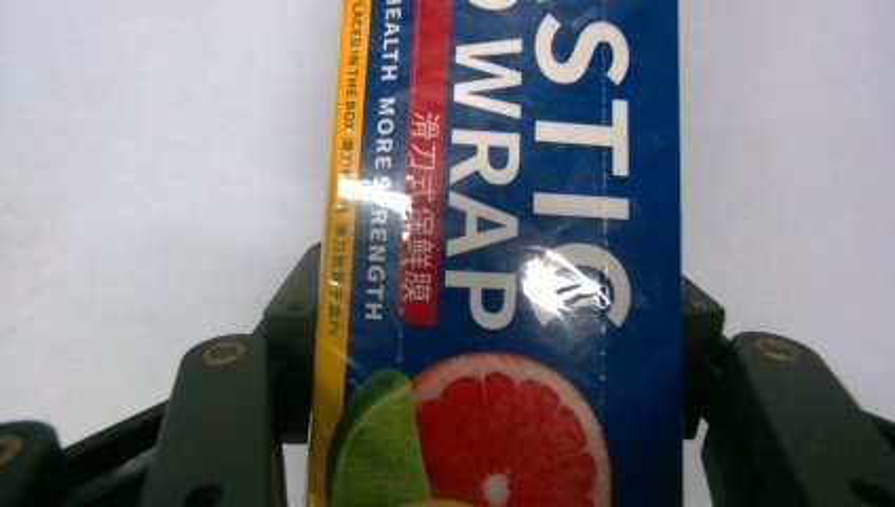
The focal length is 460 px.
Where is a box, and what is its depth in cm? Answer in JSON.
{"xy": [499, 364], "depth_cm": 6.9}
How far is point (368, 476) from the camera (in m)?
0.067
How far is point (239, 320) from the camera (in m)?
0.147
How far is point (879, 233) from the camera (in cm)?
13.5
